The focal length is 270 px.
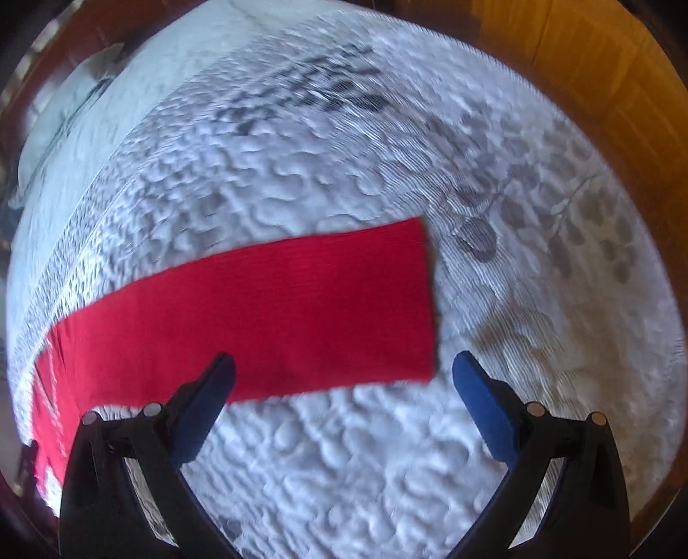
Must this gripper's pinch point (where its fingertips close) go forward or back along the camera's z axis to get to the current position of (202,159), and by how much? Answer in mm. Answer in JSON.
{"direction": "forward", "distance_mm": 35}

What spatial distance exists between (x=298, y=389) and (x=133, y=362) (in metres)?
0.122

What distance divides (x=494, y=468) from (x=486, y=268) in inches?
3.87

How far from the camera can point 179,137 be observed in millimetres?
184

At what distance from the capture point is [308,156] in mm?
142

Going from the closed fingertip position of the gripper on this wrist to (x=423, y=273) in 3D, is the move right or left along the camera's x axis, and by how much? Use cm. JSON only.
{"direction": "right", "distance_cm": 3.4}

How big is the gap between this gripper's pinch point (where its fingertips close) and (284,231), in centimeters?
7.1

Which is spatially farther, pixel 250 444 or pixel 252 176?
pixel 252 176

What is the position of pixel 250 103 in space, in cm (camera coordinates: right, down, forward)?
(-7.7, -14.6, 17.0)

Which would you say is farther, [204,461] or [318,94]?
[318,94]

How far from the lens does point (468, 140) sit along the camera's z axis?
0.126m

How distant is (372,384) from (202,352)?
0.299 ft

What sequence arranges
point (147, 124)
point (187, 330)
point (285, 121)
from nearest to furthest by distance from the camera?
point (187, 330) < point (285, 121) < point (147, 124)

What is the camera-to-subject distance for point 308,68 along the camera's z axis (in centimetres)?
16.8

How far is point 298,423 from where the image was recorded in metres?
0.114

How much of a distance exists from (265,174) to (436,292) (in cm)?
11.8

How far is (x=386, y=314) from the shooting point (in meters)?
0.115

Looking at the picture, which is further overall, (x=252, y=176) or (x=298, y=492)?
(x=252, y=176)

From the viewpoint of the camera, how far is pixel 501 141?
122 millimetres

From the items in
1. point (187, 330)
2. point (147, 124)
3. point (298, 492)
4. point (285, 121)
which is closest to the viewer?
point (298, 492)

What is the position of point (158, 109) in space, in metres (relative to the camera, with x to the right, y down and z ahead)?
(-0.240, -0.222, 0.220)

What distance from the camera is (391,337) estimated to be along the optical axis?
113 mm

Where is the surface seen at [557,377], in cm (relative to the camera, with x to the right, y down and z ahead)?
(10.3, 4.6, 9.2)

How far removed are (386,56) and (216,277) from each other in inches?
8.33

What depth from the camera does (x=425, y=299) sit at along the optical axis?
11.4 centimetres

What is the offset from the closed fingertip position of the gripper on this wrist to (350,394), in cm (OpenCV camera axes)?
(0.1, 1.4, -1.7)

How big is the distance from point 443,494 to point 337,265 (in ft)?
0.415
